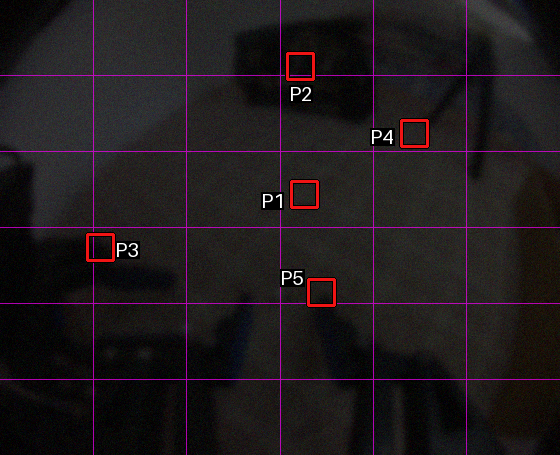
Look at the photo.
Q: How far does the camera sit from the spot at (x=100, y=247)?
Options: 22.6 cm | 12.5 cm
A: 12.5 cm
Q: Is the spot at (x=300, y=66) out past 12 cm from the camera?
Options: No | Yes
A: Yes
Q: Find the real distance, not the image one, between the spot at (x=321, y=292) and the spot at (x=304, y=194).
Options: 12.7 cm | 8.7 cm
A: 8.7 cm
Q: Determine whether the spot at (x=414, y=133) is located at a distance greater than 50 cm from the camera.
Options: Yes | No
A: No
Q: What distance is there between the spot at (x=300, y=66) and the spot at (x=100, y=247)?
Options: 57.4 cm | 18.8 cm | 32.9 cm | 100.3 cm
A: 32.9 cm
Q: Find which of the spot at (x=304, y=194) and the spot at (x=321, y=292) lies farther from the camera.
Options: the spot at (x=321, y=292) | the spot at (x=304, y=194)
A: the spot at (x=304, y=194)
